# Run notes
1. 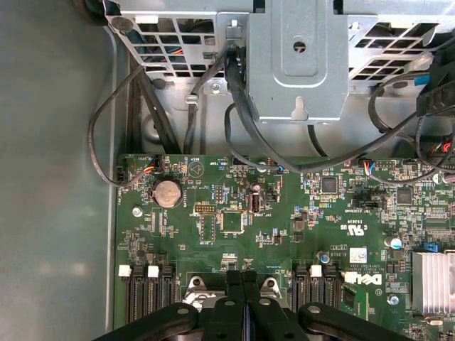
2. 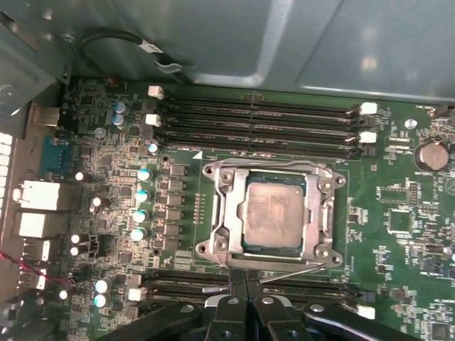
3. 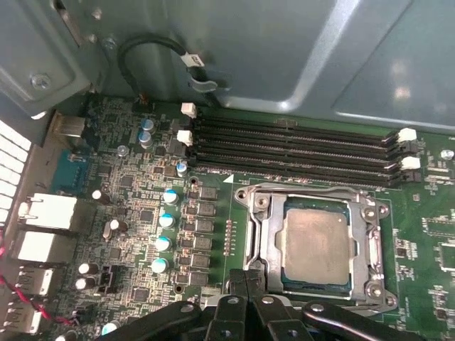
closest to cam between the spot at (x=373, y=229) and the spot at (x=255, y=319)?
The spot at (x=255, y=319).
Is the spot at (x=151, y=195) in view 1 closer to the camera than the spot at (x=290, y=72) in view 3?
No.
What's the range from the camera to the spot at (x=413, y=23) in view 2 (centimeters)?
Approximately 12.9cm.
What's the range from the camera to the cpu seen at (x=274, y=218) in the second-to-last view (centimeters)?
Approximately 19.2cm.
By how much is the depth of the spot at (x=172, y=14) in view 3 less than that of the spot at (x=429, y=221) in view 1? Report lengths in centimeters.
7.7cm.
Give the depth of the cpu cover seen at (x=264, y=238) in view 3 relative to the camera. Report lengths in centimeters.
Approximately 17.0cm.
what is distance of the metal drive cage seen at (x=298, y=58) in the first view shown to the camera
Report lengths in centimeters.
Approximately 13.6cm.
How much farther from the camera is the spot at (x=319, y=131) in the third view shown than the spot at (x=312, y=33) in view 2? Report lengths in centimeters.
5.8cm.
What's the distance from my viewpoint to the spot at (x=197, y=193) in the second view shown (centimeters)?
Approximately 20.1cm.
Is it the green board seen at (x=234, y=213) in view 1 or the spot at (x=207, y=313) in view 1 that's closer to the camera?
The spot at (x=207, y=313) in view 1.
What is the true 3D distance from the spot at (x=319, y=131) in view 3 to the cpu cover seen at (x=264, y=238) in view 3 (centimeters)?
Approximately 8.6cm.
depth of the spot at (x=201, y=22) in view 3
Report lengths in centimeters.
Approximately 14.0cm.
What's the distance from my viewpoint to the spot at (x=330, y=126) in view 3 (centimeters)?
Approximately 20.4cm.
